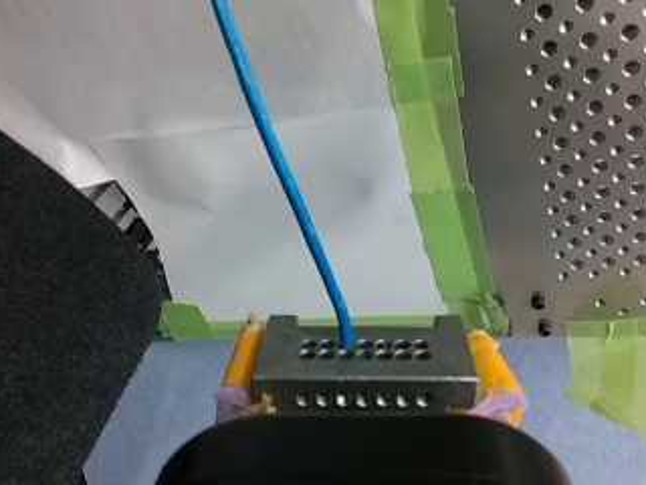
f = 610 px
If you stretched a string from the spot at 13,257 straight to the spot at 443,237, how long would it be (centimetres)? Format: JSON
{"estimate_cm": 32.2}
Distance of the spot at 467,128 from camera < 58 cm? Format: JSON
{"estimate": true}
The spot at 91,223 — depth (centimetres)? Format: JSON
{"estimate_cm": 52.9}
